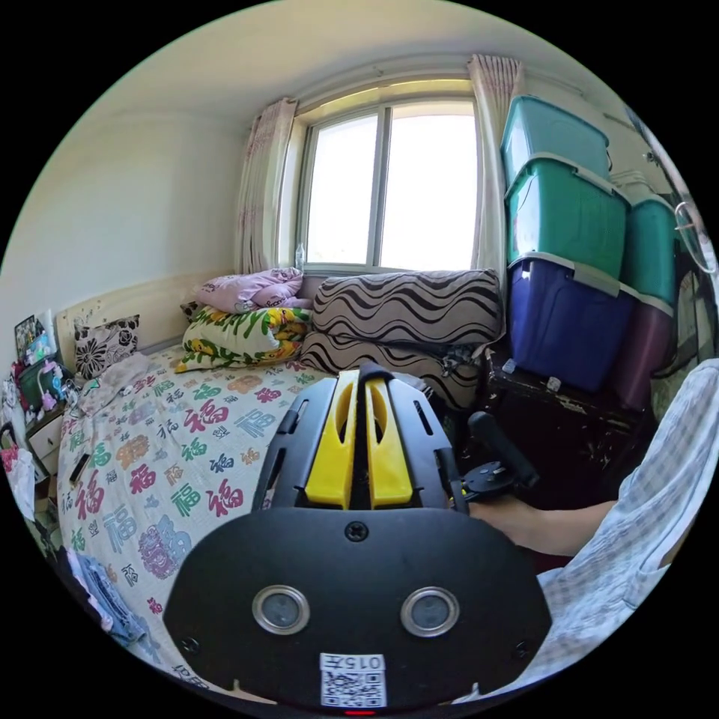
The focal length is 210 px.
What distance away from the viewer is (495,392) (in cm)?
66.9

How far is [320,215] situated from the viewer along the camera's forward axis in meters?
1.81

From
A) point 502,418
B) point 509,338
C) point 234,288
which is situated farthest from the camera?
point 234,288

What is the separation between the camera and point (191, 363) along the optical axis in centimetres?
131.2

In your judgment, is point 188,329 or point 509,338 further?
point 188,329

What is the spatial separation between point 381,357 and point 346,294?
1.609ft

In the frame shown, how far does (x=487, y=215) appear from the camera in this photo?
890 mm

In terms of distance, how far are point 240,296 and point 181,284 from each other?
1.38m

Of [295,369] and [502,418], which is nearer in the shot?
[502,418]

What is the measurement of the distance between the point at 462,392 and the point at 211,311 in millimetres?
2054

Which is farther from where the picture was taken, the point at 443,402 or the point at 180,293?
the point at 180,293

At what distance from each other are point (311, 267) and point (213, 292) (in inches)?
39.00

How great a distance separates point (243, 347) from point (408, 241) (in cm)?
153.8

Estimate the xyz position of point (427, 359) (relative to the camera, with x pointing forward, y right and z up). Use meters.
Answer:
(1.169, 0.359, 0.039)

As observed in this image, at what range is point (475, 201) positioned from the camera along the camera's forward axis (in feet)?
3.73

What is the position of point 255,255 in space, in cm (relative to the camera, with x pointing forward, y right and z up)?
(190.9, -117.7, 119.2)

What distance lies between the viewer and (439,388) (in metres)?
1.13

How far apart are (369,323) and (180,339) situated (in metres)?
2.13

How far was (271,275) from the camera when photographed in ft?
5.12

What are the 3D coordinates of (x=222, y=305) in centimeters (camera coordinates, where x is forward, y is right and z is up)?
(144.2, -114.4, 48.4)

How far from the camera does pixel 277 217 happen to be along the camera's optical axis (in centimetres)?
170.3

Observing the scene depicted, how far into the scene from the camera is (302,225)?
1914 millimetres

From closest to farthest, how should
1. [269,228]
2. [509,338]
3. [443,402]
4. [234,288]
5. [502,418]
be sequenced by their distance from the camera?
[502,418]
[509,338]
[443,402]
[234,288]
[269,228]
